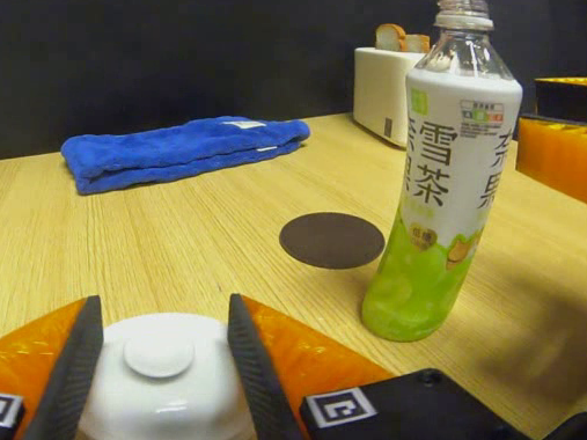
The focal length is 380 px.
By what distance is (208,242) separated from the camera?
31.3cm

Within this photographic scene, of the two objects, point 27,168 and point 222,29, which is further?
point 222,29

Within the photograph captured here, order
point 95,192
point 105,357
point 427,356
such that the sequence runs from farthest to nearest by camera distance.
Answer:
1. point 95,192
2. point 427,356
3. point 105,357

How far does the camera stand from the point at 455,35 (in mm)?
143

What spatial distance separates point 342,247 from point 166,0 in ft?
1.422

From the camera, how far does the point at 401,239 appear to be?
20.0 cm

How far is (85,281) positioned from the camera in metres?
0.241

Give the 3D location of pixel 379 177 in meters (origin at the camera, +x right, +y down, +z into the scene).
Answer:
(0.108, -0.054, 0.452)

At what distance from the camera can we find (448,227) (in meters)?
0.177

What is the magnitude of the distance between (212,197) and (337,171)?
16.4 centimetres

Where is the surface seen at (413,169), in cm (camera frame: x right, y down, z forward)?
(6.2, -2.5, 17.9)

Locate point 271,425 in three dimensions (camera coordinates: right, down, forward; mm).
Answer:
(0, 62, 86)

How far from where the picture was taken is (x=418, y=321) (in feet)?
0.695

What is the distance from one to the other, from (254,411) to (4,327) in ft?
0.619

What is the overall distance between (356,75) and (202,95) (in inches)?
10.55

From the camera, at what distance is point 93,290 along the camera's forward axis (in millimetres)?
236

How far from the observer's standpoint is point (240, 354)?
0.125 meters

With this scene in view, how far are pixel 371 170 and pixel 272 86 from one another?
23.0 cm

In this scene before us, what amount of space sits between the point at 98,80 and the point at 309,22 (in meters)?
0.352

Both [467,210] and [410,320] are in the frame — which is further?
[410,320]

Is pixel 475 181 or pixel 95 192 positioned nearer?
pixel 475 181

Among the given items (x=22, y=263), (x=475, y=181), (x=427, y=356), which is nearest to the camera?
(x=475, y=181)

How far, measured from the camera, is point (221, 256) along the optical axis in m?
0.296
